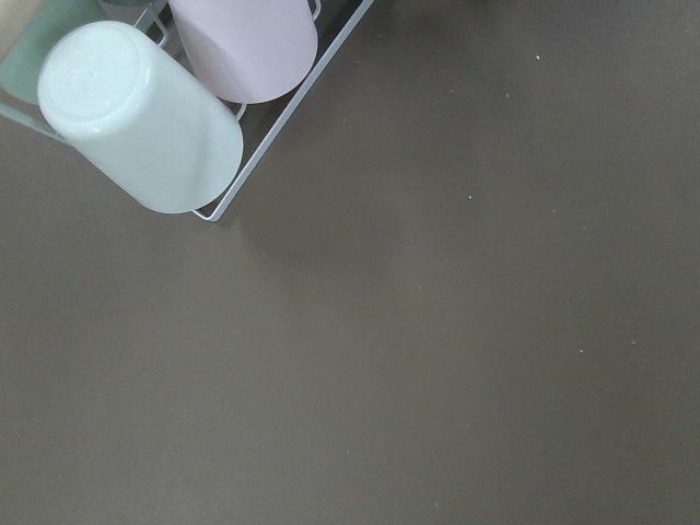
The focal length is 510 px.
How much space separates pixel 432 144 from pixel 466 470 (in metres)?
0.233

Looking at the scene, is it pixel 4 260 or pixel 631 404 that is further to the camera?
pixel 4 260

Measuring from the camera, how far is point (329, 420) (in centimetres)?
36.7

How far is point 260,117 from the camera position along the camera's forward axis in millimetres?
371

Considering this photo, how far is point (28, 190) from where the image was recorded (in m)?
0.382

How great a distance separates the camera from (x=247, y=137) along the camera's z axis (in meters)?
0.372

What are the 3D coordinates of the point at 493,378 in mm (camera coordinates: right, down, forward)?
(101, 80, 360)

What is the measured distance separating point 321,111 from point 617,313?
254mm

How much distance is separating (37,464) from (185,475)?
0.114m

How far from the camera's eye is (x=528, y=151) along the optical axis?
36.0 centimetres

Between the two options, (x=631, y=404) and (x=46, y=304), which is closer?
(x=631, y=404)

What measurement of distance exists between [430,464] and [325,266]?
160mm

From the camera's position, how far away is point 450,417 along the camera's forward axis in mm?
362

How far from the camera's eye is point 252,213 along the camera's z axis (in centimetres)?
37.2

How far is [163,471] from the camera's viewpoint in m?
0.374

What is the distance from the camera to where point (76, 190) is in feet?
1.247

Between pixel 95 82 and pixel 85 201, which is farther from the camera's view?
pixel 85 201

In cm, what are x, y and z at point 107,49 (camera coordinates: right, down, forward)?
(-10.4, -9.3, 21.8)

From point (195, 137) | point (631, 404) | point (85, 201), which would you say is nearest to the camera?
point (195, 137)

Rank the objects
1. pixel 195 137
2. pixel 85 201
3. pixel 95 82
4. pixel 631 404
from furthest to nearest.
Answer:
pixel 85 201 → pixel 631 404 → pixel 195 137 → pixel 95 82

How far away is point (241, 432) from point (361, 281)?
14.1cm

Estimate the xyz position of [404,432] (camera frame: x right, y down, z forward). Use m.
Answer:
(0.038, 0.119, 0.364)

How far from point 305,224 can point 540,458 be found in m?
0.235
